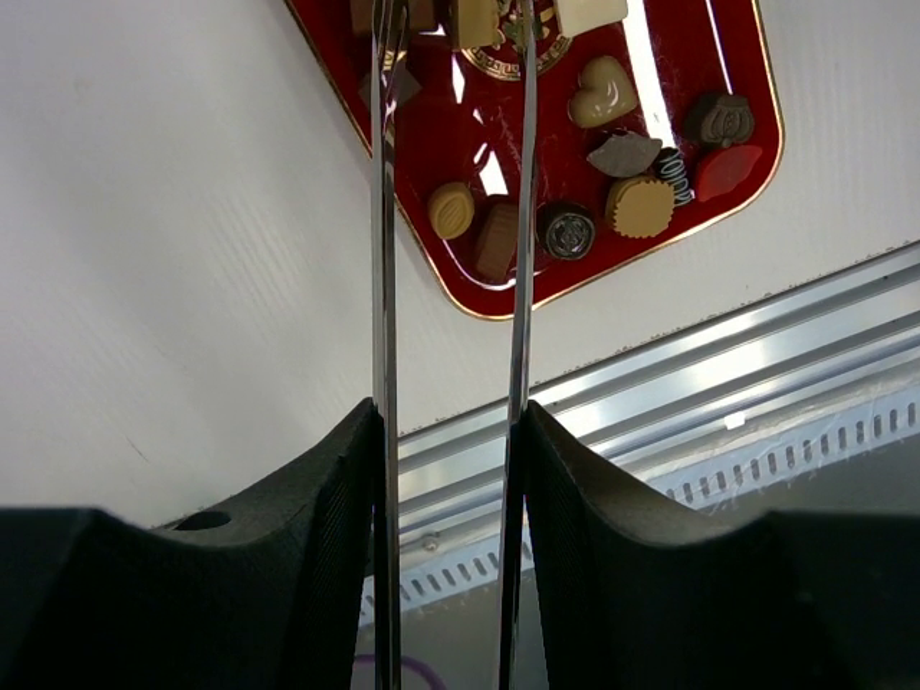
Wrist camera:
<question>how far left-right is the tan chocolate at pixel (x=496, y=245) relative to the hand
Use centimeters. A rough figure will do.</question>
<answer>Something like 2 cm right.</answer>
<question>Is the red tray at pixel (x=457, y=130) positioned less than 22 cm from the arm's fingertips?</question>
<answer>Yes</answer>
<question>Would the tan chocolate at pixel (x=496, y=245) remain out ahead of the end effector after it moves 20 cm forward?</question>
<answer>No</answer>
